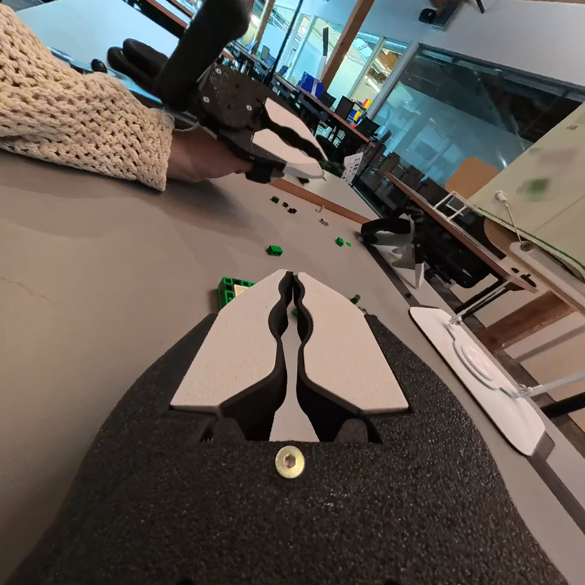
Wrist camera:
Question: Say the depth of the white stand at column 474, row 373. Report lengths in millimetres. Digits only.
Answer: 359

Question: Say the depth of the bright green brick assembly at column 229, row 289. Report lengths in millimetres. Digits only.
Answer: 204

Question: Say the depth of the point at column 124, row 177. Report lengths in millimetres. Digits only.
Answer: 244

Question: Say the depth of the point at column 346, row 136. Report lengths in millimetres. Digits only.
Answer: 3107

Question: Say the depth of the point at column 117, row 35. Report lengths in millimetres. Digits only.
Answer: 563

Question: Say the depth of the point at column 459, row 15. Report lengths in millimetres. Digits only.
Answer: 3776

